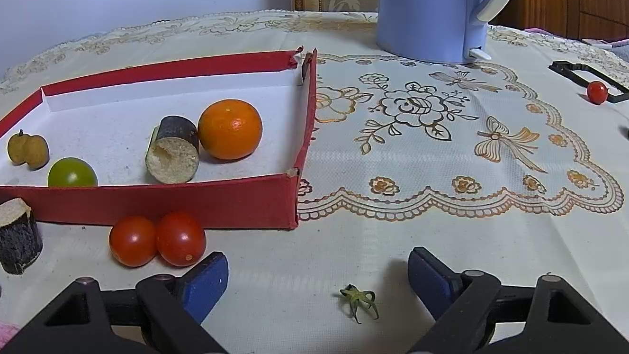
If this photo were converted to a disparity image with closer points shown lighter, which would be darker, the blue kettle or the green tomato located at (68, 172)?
the blue kettle

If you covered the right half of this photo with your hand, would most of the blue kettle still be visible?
no

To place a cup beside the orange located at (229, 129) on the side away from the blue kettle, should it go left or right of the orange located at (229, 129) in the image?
left

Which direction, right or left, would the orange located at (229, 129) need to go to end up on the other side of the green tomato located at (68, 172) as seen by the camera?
left

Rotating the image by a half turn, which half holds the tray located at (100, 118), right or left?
right

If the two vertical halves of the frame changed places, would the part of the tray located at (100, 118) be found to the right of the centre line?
yes

